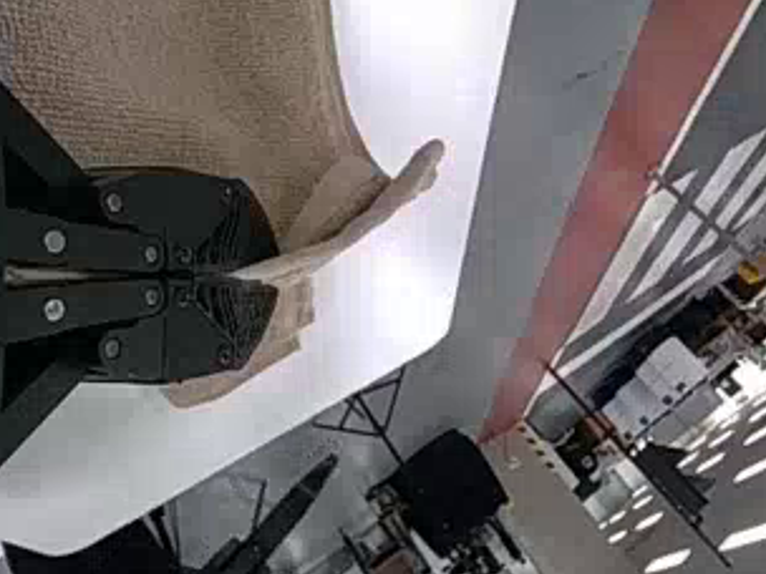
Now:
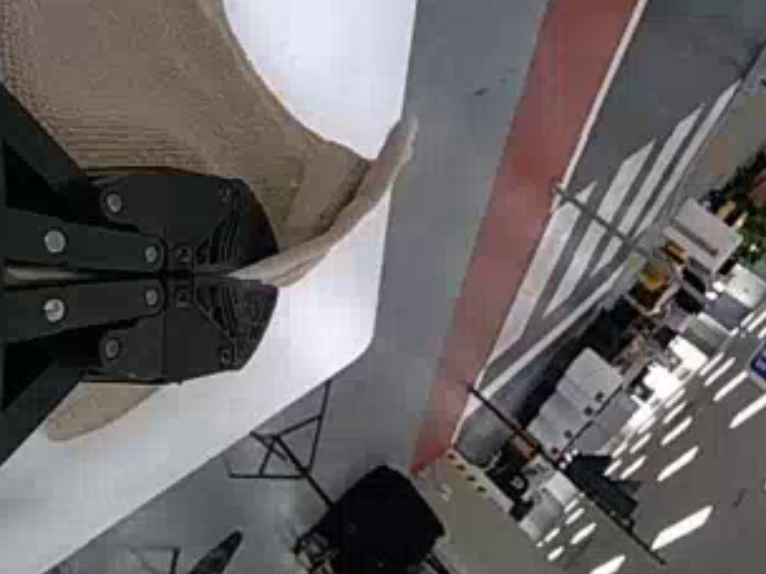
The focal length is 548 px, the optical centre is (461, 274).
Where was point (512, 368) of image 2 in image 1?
[592, 350]
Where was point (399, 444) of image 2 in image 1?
[472, 410]
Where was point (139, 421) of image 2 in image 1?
[241, 395]
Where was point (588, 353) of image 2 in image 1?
[673, 341]
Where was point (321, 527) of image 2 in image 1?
[392, 480]
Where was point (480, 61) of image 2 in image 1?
[581, 45]
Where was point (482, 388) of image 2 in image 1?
[559, 367]
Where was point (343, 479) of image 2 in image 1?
[415, 440]
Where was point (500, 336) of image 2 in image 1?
[582, 317]
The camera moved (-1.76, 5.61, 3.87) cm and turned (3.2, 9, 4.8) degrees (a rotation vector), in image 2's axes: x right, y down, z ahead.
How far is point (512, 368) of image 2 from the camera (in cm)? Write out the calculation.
Match in image 1: (592, 350)
Lens distortion: small
With the camera's turn undone = (592, 350) rotated by (-3.2, -9, -4.8) degrees = (511, 372)
Parallax in y = 372 − 368 = 4 px, too small to triangulate
Depth by eye ≈ 674.6 cm
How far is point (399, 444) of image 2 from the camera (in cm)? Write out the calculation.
Match in image 1: (472, 410)
Lens distortion: small
With the camera's turn undone = (472, 410) rotated by (-3.2, -9, -4.8) degrees = (398, 446)
Parallax in y = 446 − 444 = 2 px, too small to triangulate
Depth by eye ≈ 522.7 cm
